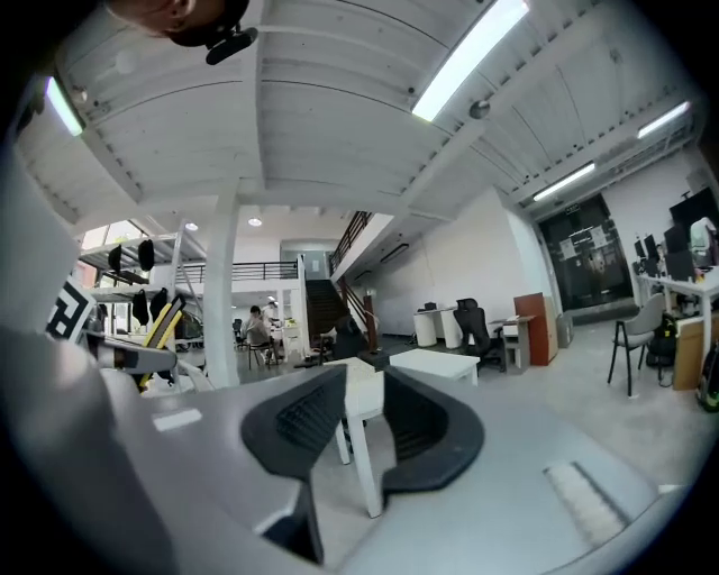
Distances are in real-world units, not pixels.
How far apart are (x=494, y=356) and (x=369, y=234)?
3.245 metres

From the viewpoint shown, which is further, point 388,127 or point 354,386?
point 388,127

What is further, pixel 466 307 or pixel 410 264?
pixel 410 264

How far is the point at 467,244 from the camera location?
9.046 feet

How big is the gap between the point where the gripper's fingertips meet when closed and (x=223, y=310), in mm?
1782

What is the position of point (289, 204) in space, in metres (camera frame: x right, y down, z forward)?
(-0.983, -1.008, 1.982)

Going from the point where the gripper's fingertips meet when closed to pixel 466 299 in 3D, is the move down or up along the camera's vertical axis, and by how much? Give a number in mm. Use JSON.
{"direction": "down", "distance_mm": 185}

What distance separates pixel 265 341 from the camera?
2.791 meters

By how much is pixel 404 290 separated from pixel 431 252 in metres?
1.408

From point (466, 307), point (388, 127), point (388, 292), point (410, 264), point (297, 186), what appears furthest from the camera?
point (388, 292)

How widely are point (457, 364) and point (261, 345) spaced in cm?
321.2

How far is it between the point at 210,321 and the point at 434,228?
402.3 cm

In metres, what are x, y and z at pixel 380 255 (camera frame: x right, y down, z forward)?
(0.459, -0.793, 4.932)

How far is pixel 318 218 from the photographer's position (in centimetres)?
800.3

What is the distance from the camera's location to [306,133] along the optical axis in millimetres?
1296

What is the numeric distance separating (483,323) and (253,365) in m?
4.144

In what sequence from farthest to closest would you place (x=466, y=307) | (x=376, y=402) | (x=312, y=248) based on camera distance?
(x=312, y=248)
(x=466, y=307)
(x=376, y=402)

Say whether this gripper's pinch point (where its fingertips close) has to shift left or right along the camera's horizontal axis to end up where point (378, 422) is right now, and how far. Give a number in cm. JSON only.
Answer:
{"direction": "right", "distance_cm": 14.2}

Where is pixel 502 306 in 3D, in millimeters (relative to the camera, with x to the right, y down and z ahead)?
(2170, 375, 2214)

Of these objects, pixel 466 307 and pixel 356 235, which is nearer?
pixel 466 307

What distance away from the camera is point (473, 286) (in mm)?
2720

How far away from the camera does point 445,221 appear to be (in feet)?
10.427

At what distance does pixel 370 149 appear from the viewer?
1618 mm

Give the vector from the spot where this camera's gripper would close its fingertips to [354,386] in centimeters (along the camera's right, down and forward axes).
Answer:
(-4.4, 46.2, 64.5)

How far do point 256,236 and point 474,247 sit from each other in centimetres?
805.1

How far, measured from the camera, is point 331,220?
8.230 meters

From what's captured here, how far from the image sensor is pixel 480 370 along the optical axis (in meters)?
2.059
